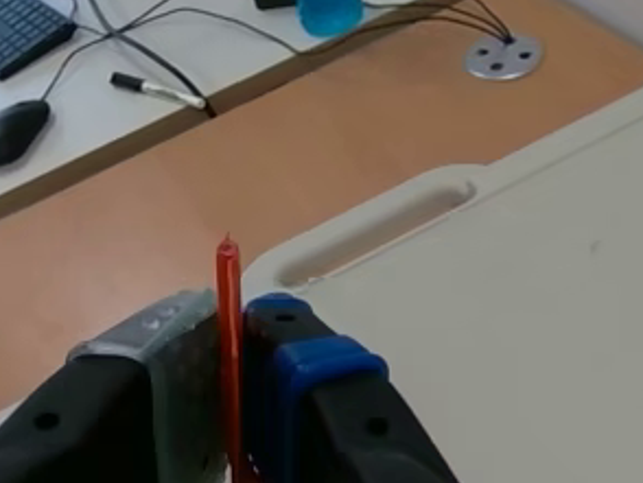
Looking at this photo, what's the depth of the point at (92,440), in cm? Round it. 9 cm
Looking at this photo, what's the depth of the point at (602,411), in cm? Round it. 31 cm
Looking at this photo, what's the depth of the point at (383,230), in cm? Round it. 40 cm
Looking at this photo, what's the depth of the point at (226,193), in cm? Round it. 79 cm
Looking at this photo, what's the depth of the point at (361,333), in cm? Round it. 36 cm
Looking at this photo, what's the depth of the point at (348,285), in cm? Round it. 38 cm
